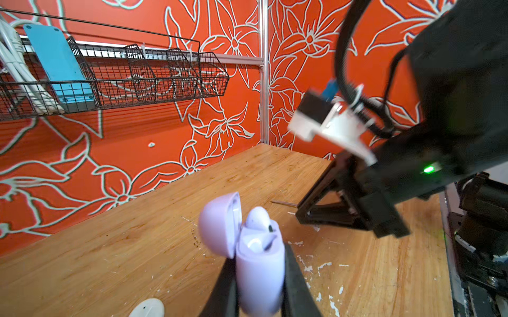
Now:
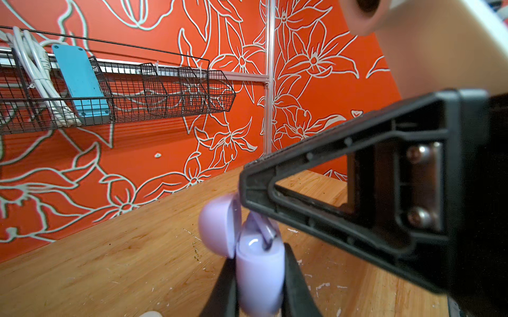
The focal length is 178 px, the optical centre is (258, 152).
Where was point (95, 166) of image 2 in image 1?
[86, 158]
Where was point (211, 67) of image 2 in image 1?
[202, 50]
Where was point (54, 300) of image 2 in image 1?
[52, 293]
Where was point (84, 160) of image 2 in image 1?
[73, 152]
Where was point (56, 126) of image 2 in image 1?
[37, 113]
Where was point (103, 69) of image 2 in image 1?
[84, 52]
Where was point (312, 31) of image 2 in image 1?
[307, 7]
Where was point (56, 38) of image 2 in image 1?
[28, 17]
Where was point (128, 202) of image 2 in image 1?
[124, 193]
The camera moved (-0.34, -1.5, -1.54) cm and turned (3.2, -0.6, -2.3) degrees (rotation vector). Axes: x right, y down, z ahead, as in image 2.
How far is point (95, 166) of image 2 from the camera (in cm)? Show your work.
In image 1: (86, 158)
Lens distortion: small
Corrected for the turn = (86, 158) rotated by (-3.2, 0.6, 2.3) degrees = (89, 161)
Disparity in x = 89 - 95 = -6 px, too small to triangulate
Depth ≈ 49.5 cm
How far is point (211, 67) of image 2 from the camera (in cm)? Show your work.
In image 1: (202, 50)
Lens distortion: small, but non-square pixels can throw off triangulation
Depth ≈ 69.1 cm
